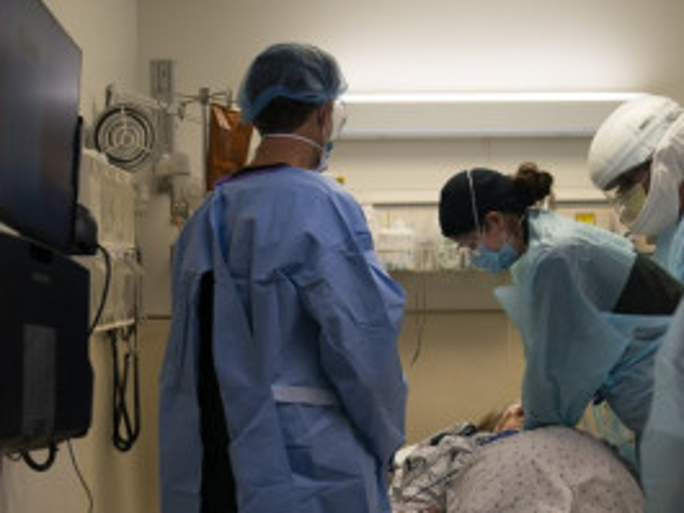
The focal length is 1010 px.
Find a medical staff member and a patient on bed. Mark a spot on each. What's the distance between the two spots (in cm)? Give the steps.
Medical staff member: at (563, 295), depth: about 230.4 cm
Patient on bed: at (502, 506), depth: about 217.7 cm
Difference across the image: about 48.8 cm
Depth difference = 230.4 - 217.7 = 12.7 cm
Total distance = sqrt(difference across the image^2 + depth difference^2) = sqrt(48.8^2 + 12.7^2) = 50.4 cm
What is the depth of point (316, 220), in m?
1.814
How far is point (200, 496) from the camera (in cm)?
183.1
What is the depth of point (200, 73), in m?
3.372
